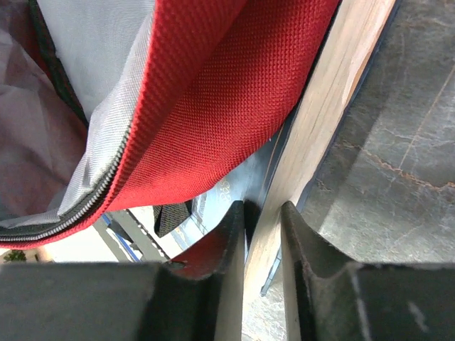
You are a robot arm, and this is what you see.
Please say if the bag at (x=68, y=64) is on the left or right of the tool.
Left.
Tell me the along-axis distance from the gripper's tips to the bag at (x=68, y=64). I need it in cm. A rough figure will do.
Approximately 11 cm.
